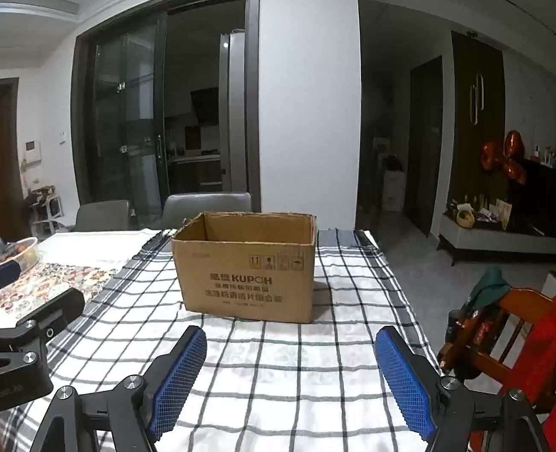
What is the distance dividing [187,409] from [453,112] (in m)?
2.792

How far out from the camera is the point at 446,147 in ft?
7.092

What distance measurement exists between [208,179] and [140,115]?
1993 millimetres

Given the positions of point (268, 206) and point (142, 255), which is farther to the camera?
point (268, 206)

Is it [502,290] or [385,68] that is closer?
[502,290]

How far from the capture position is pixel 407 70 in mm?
2895

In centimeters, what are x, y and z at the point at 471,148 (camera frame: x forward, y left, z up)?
(193.6, -181.9, 80.4)

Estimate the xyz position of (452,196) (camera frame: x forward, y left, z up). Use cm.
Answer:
(215.0, -168.7, 33.2)

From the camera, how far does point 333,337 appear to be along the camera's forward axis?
387mm

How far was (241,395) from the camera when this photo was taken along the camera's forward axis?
288 millimetres

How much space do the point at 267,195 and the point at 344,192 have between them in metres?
0.468

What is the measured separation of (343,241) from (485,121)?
7.667 feet

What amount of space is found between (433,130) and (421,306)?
2.043m

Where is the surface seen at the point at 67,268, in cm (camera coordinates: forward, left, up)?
(63.4, 67.6, -11.0)

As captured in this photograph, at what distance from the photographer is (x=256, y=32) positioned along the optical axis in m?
1.262

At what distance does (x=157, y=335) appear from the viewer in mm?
395

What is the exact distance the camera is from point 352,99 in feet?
4.449

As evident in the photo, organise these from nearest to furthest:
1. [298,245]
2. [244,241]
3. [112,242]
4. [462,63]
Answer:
[298,245] < [244,241] < [112,242] < [462,63]

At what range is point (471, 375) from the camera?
0.427 metres

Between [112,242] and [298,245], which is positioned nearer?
[298,245]

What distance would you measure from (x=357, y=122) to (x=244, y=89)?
709 mm

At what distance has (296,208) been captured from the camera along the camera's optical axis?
63.86 inches

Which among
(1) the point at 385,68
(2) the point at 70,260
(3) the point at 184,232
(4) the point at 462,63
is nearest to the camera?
(3) the point at 184,232
